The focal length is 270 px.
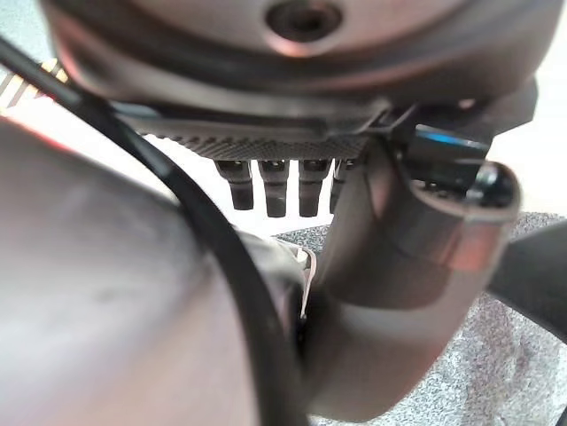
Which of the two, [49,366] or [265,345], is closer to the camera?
[49,366]

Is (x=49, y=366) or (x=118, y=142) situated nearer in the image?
(x=49, y=366)

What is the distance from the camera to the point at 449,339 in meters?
0.07

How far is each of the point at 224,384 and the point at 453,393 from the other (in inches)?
23.52

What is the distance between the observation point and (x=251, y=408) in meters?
0.06

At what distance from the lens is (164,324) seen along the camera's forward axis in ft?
0.18

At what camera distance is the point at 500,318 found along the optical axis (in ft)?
1.68

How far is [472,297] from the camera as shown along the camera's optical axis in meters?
0.07

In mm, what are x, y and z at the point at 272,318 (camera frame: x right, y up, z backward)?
(-6, -25, -71)

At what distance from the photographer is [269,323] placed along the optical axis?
7.1 centimetres

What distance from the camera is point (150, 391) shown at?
0.177ft

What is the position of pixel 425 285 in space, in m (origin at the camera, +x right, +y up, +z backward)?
(0.030, -0.014, -0.061)

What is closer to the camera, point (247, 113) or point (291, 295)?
point (247, 113)

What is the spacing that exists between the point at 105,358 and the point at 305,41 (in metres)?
0.07

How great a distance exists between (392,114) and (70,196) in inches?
2.77

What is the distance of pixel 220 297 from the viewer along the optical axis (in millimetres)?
66

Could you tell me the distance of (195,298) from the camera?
0.201 ft

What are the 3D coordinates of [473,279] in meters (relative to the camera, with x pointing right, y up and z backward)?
(0.041, -0.013, -0.062)

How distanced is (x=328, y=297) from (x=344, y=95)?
5.3cm

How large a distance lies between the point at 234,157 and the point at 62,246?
5.3cm

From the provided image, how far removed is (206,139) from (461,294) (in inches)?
3.03
